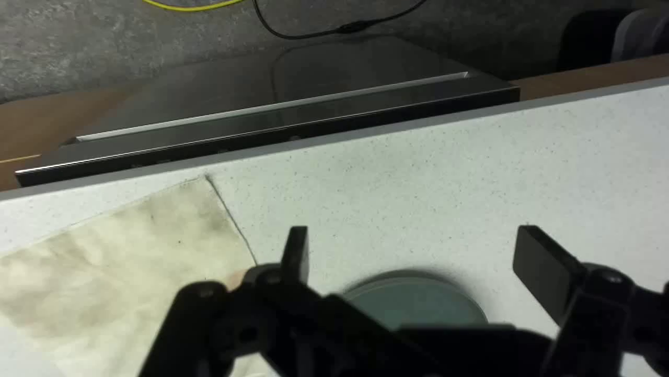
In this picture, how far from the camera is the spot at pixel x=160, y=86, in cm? ~82.8cm
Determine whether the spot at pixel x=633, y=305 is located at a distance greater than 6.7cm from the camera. yes
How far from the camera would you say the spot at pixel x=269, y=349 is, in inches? ~4.6in
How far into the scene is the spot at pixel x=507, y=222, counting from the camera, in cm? ~46.4cm
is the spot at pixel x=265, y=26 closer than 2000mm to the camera yes
